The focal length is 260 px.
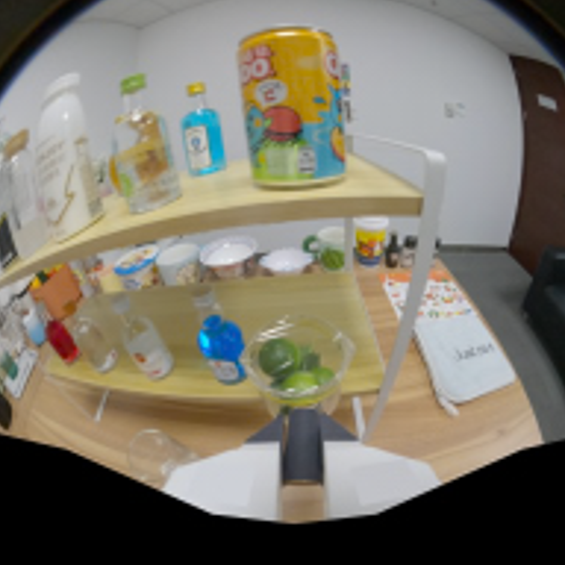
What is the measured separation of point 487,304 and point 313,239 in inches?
65.57

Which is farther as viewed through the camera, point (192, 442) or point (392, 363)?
point (192, 442)

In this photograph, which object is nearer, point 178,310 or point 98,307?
point 178,310

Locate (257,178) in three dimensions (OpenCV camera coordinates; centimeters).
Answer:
(-1.4, -5.7, 13.2)

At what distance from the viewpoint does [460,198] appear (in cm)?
182.8

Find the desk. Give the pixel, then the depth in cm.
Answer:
[451,425], 28.2 cm

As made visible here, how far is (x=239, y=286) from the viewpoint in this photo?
36.3 cm

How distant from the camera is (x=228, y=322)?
0.698 ft

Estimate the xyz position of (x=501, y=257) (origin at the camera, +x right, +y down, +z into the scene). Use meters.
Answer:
(2.301, -0.299, 1.957)

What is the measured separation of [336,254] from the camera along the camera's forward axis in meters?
0.611

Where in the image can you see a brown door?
(545, 139)

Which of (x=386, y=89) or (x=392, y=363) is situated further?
(x=386, y=89)

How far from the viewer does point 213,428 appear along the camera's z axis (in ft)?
1.118

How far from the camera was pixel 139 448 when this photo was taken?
200 millimetres

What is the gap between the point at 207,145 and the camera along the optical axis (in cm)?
20.3

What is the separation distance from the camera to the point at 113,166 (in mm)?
212

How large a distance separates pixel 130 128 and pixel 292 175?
10.4 centimetres

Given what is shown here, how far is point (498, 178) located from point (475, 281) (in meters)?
1.131

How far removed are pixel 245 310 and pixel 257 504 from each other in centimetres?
27.2

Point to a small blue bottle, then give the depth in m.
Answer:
(201, 130), 0.193 m

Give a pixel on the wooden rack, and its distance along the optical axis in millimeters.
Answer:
(395, 189), 119 millimeters

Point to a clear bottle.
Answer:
[145, 348]

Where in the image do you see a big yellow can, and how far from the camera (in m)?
(292, 107), 0.100 m
